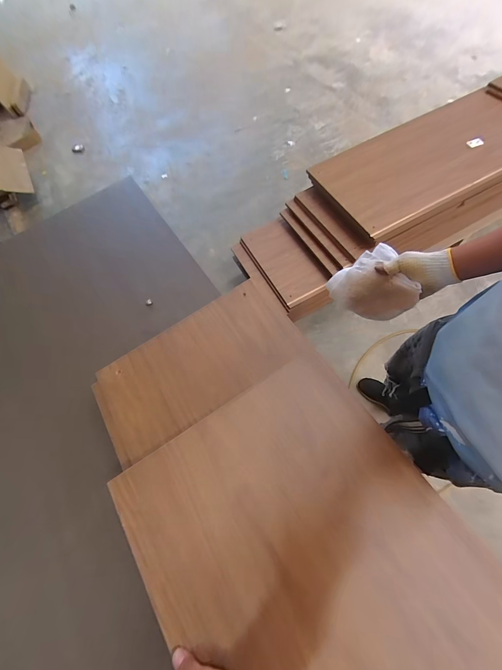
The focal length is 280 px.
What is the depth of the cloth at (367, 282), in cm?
61.0
